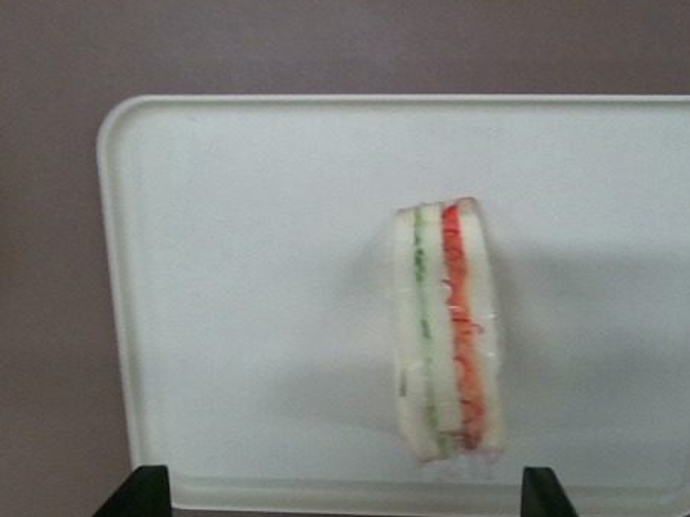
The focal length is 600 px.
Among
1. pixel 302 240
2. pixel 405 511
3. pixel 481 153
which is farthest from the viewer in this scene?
pixel 405 511

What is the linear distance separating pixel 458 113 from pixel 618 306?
15.0cm

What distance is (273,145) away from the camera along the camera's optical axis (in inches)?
13.99

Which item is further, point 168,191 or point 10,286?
point 10,286

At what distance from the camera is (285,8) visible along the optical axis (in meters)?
0.340

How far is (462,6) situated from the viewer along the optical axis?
1.074 feet

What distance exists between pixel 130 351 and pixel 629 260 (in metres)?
0.315

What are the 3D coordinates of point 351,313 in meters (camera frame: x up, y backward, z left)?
(-0.034, -0.370, -0.005)

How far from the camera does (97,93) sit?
364 mm

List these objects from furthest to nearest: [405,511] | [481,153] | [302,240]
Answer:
[405,511]
[302,240]
[481,153]

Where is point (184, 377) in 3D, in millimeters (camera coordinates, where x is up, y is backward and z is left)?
(-77, -393, 103)

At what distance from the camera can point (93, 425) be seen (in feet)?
1.345

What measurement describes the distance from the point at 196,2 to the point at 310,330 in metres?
0.200

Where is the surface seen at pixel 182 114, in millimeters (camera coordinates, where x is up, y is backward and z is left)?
(83, -358, 93)

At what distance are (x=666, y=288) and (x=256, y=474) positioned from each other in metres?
0.287

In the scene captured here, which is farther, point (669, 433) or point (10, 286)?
point (10, 286)

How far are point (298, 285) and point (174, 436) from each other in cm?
13.6

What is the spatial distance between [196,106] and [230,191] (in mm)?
51

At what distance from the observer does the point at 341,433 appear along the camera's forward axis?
0.387 meters

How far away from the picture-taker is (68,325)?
397 mm

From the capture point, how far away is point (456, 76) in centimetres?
33.5

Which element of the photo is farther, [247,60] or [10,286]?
[10,286]

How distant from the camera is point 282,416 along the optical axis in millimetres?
389
